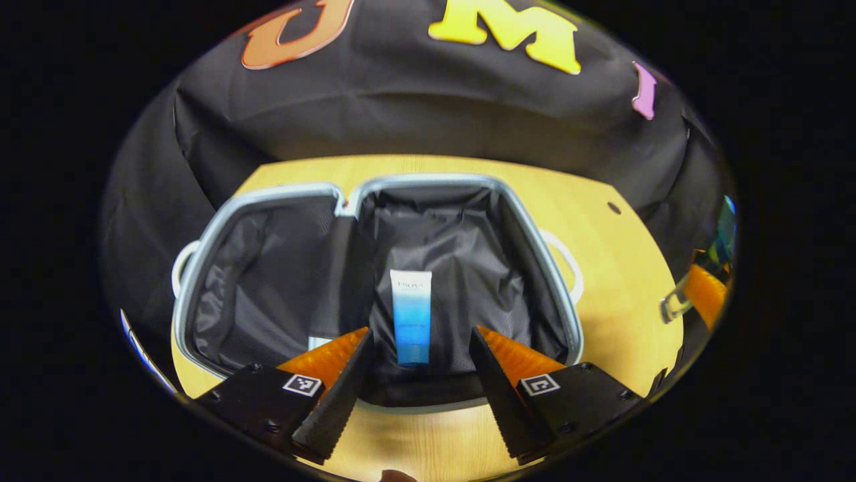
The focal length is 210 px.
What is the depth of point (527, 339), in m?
0.199
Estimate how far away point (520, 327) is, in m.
0.211
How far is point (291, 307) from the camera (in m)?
0.174
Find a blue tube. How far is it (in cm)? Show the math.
Location: (410, 314)
Endpoints: (392, 317), (431, 317)
Size in the image = 431 - 392 = 39 px
True size ~ 3.9 cm
Distance from the camera = focal length * true size / size in the image = 210 * 3.9 / 39 = 21.0 cm
